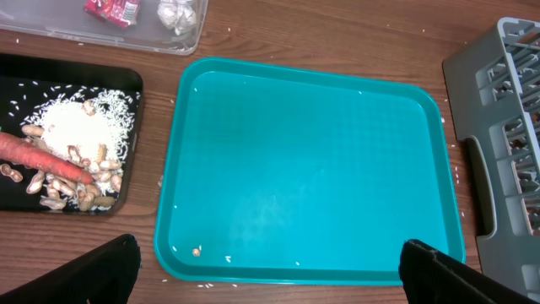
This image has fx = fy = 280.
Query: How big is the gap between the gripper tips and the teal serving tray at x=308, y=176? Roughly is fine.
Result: 12 in in a straight line.
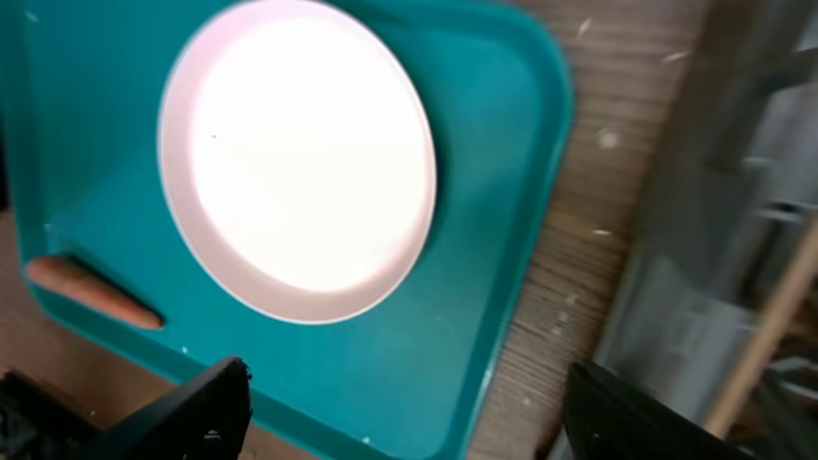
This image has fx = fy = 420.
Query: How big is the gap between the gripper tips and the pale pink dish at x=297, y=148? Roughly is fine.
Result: 8 in in a straight line.
